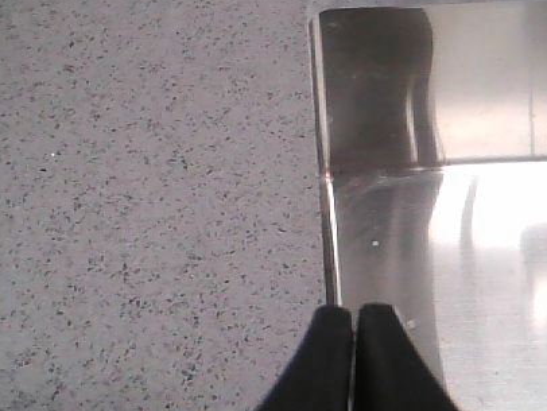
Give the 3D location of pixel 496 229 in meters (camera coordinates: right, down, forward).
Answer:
(0.176, 0.019, 0.519)

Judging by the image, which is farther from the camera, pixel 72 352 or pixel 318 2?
pixel 318 2

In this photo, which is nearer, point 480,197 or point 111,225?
point 111,225

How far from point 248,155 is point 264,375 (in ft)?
0.377

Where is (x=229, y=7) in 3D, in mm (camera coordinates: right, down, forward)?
(-27, -123, 407)

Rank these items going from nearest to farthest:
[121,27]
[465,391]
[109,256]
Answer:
1. [109,256]
2. [121,27]
3. [465,391]

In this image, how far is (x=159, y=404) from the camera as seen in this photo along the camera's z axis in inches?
11.49

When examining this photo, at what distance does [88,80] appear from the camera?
1.254 feet

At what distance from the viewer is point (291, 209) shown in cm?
33.3

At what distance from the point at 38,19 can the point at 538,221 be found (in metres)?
0.399

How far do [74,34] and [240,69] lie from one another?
104 mm

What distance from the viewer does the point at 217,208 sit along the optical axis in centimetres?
33.7

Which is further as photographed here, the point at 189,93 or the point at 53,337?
the point at 189,93

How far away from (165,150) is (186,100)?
0.114 ft

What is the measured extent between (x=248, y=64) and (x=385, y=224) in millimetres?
162

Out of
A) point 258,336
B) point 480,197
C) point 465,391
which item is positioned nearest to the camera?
point 258,336

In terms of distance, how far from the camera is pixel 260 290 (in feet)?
1.029

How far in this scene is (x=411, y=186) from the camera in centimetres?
54.3

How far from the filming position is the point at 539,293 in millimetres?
483

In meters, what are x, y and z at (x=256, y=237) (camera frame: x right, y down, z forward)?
(-0.008, 0.016, 0.327)

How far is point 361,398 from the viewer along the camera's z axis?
0.319 ft

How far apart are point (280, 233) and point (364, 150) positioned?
0.831 feet

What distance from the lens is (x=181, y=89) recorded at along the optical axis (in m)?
0.376
